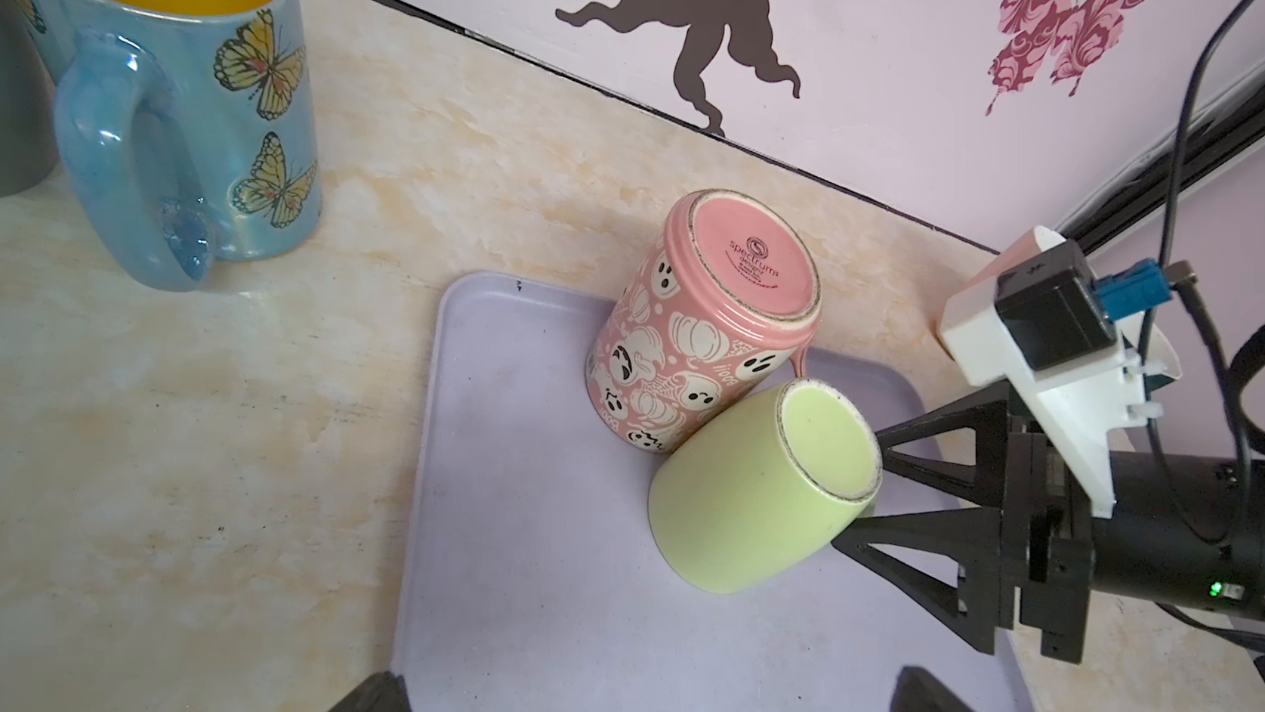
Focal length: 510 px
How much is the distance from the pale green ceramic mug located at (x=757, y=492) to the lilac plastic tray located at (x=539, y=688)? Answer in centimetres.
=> Straight line: 12.5 centimetres.
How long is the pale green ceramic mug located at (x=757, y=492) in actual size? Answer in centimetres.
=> Maybe 11.8 centimetres.
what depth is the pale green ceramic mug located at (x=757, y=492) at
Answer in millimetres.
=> I'd say 219 millimetres.
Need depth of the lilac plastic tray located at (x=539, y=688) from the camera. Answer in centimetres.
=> Depth: 22.2 centimetres.
